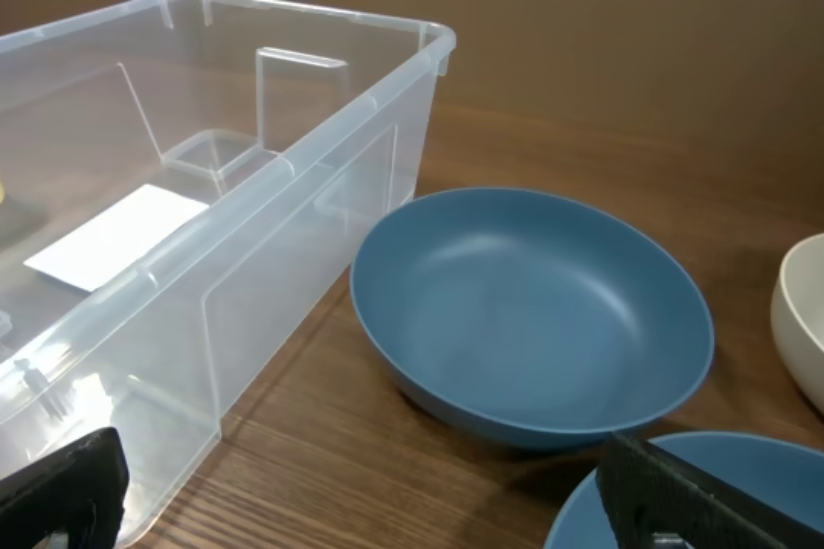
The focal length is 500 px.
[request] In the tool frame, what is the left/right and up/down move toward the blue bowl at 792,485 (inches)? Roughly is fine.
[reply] The gripper should go 7in right and 4in down.
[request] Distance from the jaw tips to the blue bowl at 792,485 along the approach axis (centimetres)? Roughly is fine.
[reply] Looks like 8cm.
